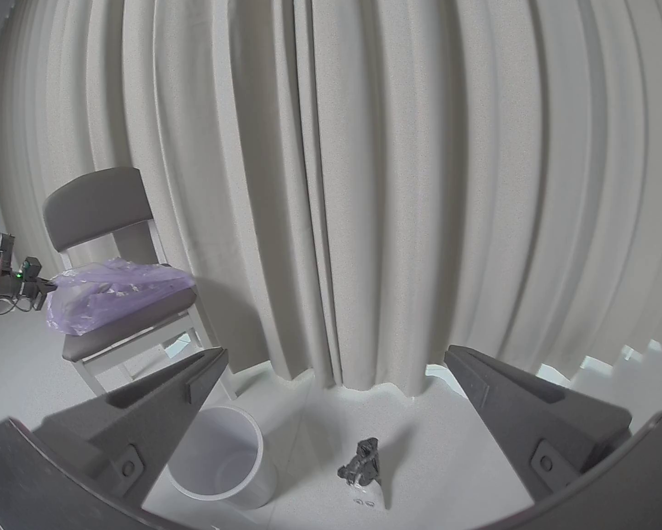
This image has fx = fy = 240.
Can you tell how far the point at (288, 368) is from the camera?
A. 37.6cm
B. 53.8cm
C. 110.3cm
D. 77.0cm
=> D
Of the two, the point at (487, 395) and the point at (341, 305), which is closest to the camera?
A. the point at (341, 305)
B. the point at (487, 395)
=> B
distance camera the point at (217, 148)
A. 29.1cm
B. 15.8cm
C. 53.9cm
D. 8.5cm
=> C
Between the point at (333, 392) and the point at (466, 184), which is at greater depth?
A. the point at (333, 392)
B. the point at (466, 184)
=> A
